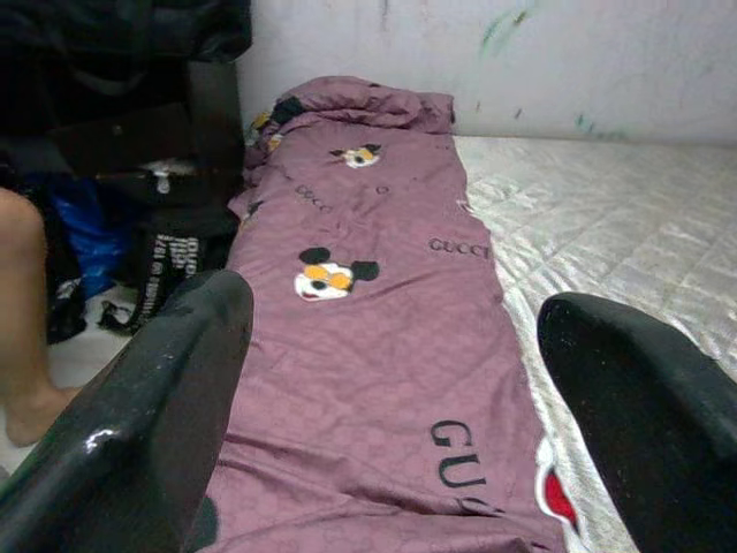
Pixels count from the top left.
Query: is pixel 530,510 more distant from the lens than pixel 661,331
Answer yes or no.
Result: Yes
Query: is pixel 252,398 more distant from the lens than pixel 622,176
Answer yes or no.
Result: No
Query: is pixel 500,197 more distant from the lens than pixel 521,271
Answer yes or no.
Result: Yes
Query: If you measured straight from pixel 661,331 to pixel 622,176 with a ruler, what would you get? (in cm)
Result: Approx. 123 centimetres
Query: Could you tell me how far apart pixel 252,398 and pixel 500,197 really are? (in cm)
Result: Approx. 71 centimetres
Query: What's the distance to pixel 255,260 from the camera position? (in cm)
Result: Approx. 75 centimetres
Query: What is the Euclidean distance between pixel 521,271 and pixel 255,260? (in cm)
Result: Approx. 44 centimetres
